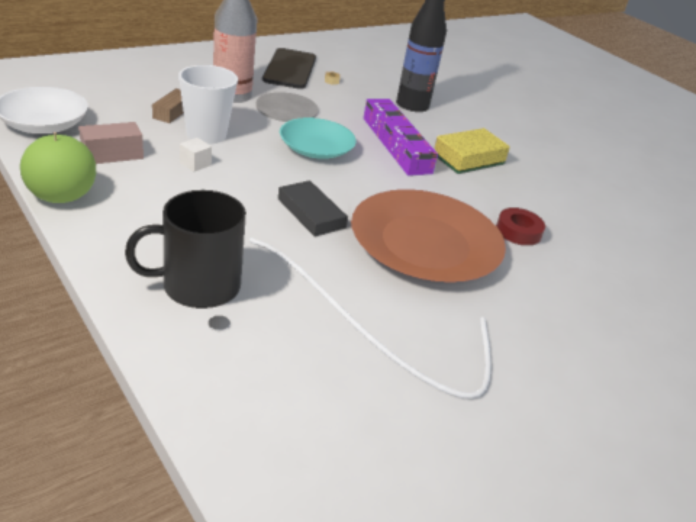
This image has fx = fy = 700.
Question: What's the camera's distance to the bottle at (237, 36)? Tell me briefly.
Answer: About 103.6 cm from the camera.

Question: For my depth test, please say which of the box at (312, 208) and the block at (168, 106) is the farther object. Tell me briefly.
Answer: Farther: the block

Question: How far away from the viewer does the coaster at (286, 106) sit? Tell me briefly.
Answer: 111.1 cm, roughly.

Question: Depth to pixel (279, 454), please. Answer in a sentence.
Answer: The camera is 59.5 cm from pixel (279, 454).

